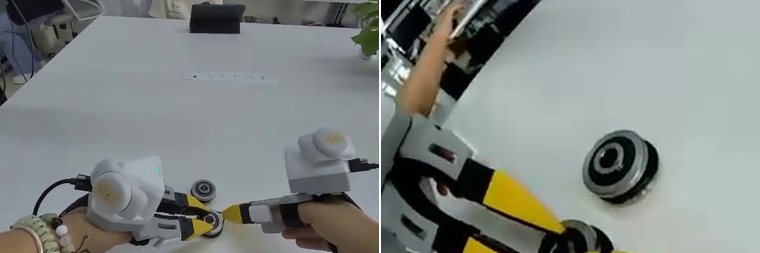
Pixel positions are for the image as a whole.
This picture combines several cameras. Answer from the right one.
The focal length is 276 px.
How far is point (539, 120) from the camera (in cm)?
26.6
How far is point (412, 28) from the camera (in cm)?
271.7
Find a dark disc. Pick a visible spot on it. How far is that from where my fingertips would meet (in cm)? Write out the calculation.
Where the fingertips would meet: pixel (614, 240), depth ≈ 12.5 cm
Dark disc: pixel (619, 163), depth ≈ 14.7 cm
Ahead = object depth - fingertip depth = 14.7 - 12.5 = 2.2 cm
Right of the fingertips ≈ 0.3 cm
Down from the fingertips ≈ -3.5 cm
Distance = √(ahead² + right² + down²) = √(2.2² + 0.3² + (-3.5)²) = 4.1 cm
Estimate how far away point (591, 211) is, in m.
0.163
